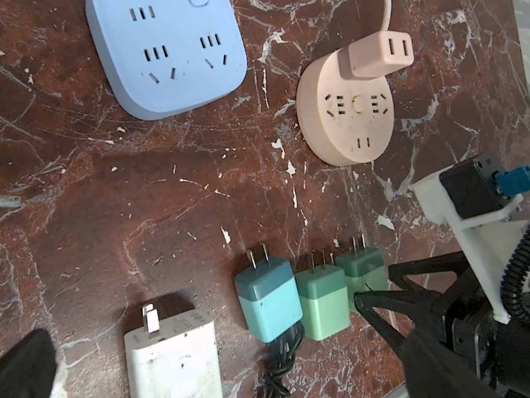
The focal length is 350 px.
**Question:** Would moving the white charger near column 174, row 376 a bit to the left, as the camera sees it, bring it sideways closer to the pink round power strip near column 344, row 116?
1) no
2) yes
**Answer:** 1

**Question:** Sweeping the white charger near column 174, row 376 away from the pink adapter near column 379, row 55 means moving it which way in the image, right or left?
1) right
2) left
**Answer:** 2

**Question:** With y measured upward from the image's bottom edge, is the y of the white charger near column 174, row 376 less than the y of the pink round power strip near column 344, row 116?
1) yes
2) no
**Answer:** 1

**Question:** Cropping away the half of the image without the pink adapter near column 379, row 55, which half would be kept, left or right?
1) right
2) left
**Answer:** 1

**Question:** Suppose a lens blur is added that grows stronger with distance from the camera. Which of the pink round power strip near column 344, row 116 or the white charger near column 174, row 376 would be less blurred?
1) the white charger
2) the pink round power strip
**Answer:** 1

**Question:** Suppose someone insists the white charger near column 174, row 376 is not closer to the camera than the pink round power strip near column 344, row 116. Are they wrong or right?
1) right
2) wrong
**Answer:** 2

